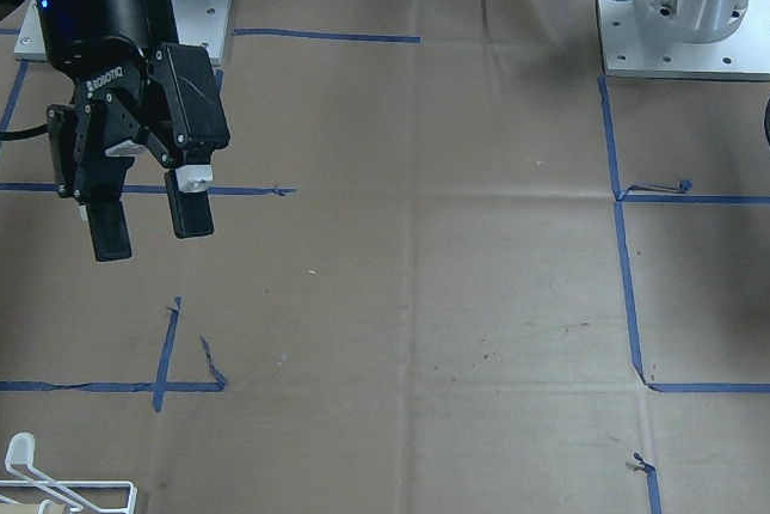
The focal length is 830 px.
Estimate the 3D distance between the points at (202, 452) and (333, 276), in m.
0.226
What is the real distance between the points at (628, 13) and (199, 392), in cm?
72.1
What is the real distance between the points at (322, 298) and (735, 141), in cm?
54.2
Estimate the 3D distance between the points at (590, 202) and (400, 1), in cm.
39.1
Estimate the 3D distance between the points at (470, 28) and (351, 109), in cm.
20.5
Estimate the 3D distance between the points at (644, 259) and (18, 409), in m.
0.672
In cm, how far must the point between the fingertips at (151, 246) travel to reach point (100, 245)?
4.5
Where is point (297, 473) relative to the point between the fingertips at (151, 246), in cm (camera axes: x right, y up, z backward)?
2.4, -21.3, -30.1
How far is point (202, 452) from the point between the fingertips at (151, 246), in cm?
37.2
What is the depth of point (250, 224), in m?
0.942
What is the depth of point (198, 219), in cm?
46.7
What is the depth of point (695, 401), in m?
0.861
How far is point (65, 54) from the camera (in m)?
0.475
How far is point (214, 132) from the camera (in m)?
0.464
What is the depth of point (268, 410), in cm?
83.5
